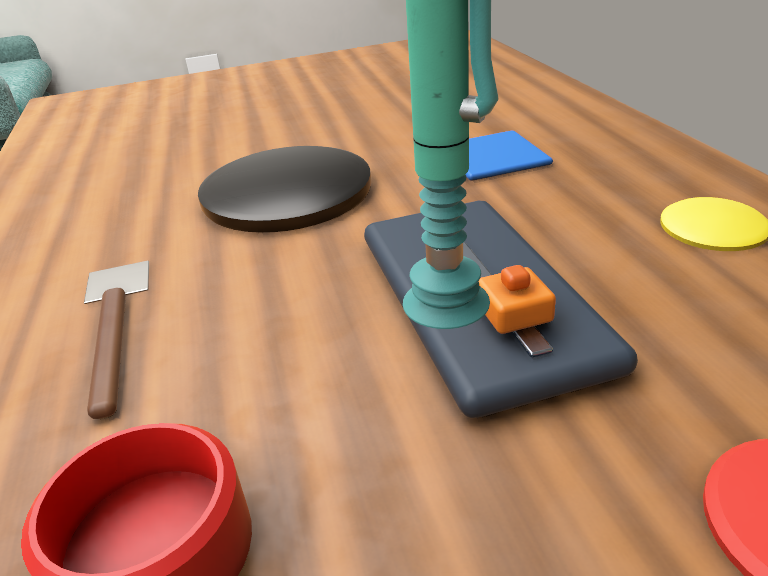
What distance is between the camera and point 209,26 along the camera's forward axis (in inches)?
94.96

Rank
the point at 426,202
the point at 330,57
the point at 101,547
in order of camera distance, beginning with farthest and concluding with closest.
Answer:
the point at 330,57, the point at 101,547, the point at 426,202

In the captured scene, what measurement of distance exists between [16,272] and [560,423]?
1.614 feet

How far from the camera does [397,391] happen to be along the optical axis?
416mm

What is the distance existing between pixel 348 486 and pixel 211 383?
0.440 ft

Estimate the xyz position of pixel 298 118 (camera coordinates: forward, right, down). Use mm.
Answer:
(870, -115, -229)

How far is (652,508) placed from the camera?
0.330m

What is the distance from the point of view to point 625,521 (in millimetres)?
325

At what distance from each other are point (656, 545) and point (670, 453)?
6.2 centimetres

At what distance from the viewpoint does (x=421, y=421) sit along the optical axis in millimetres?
393

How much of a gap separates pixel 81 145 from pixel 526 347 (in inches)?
27.56

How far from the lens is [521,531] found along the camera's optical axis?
12.80 inches

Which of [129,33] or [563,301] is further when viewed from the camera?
[129,33]

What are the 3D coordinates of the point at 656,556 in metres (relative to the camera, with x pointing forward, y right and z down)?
(0.308, 0.130, 0.128)

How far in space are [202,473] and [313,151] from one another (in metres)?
0.447

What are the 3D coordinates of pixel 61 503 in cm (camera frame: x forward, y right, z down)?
(32.4, -16.2, 10.8)

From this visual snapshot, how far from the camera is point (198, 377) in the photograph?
44.4 cm

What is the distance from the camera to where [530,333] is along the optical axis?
413mm

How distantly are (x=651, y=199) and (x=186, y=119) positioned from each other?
627 mm

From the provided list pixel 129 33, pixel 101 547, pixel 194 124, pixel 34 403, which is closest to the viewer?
pixel 101 547

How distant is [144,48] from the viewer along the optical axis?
94.04 inches

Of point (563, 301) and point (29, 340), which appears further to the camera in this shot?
point (29, 340)

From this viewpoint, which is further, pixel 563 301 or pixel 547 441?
pixel 563 301
